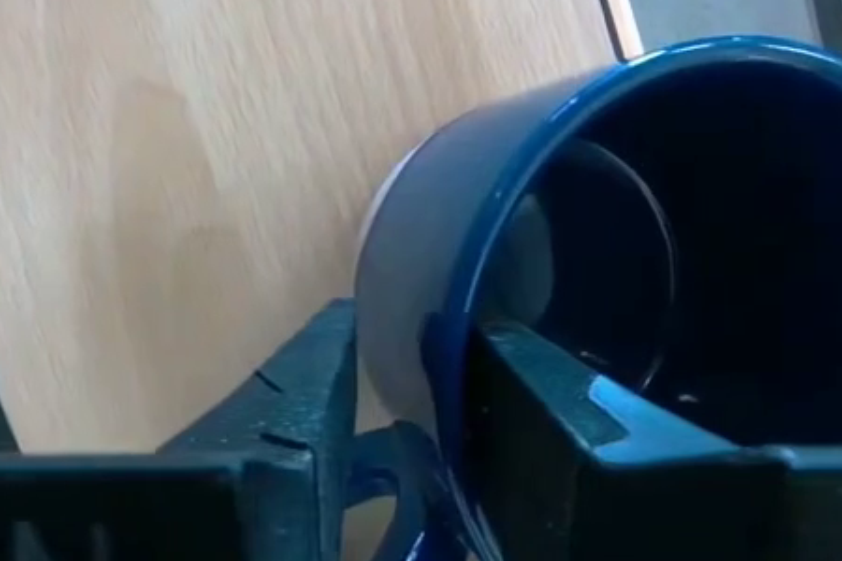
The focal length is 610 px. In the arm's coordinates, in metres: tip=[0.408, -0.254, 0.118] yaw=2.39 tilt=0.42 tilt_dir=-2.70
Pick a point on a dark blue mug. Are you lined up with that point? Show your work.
Dark blue mug: at (665, 249)
Where the gripper would land: (419, 334)
Error right in the image ~ 0.076 m
Error up in the image ~ 0.015 m
Image right, in the arm's axes = (cos(yaw), sin(yaw)) = (cos(2.39), sin(2.39)) = (-0.731, 0.683)
Image up, in the arm's axes = (-sin(yaw), cos(yaw)) = (-0.683, -0.731)
Move = error right * image right + error up * image up = 0.076 * (-0.731, 0.683) + 0.015 * (-0.683, -0.731) = (-0.066, 0.041) m
New position = tip + move = (0.408, -0.254) + (-0.066, 0.041) = (0.342, -0.213) m
Length of the move = sqrt((-0.066)**2 + 0.041**2) = 0.078 m
Lined up (within 0.02 m)? 0.078 >= 0.02, so no
